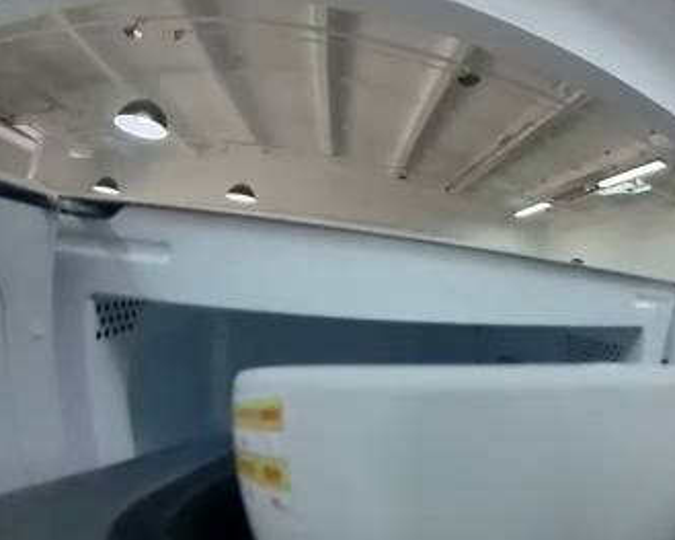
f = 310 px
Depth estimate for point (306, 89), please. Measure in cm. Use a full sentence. The distance from the camera to point (306, 89) is 455.6cm.
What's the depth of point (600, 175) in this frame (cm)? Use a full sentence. From the lens, point (600, 175) is about 395.5cm away.
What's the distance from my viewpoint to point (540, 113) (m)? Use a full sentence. Measured from the camera, point (540, 113) is 3.300m away.
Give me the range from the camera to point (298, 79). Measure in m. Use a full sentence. The range from the camera to point (298, 79) is 4.334m.
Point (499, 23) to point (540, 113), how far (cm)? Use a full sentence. The estimated distance from point (540, 113) to point (499, 23) is 314.1cm.
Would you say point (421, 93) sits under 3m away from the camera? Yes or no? No.
